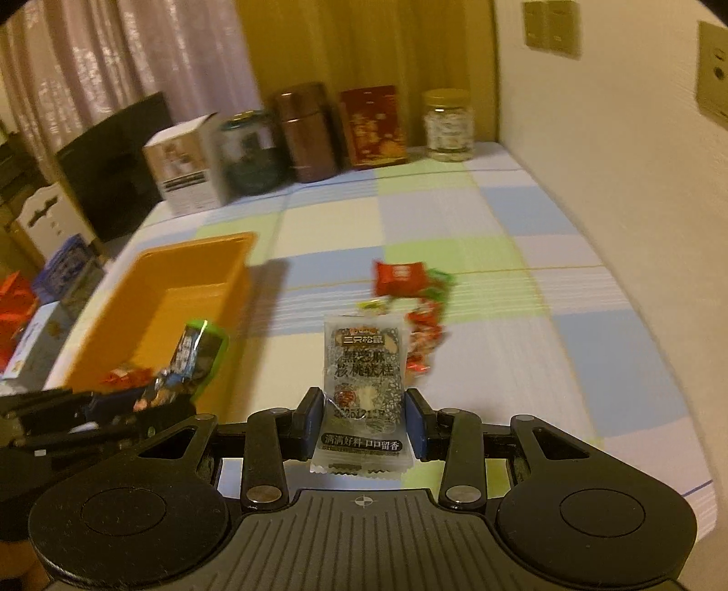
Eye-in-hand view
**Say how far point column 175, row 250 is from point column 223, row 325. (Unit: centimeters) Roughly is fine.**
19 centimeters

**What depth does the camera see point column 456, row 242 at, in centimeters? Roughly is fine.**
43 centimeters

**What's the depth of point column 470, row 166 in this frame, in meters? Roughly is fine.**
0.59 meters

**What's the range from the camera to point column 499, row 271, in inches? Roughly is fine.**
15 inches

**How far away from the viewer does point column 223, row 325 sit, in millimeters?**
336 millimeters

